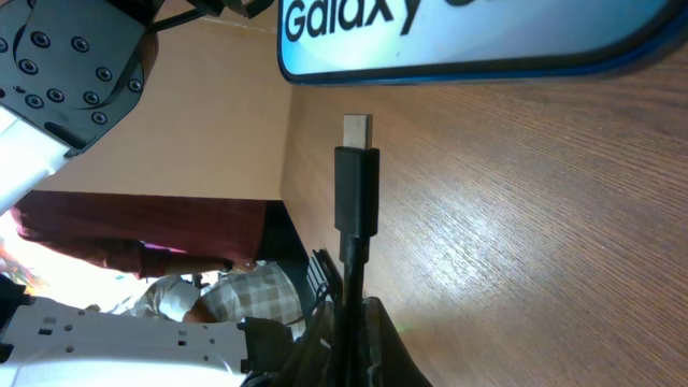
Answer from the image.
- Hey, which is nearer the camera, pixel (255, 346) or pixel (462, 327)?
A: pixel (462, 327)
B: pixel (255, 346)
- A
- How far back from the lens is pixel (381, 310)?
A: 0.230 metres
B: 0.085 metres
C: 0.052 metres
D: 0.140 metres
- B
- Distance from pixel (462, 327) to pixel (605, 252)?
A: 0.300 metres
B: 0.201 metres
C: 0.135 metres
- C
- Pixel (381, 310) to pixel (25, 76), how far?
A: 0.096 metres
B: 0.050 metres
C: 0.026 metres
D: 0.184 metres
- D
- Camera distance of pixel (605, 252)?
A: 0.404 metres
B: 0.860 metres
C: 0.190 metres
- C
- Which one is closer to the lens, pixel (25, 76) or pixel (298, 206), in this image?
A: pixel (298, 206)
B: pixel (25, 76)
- B
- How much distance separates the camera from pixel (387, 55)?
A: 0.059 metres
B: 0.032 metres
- A
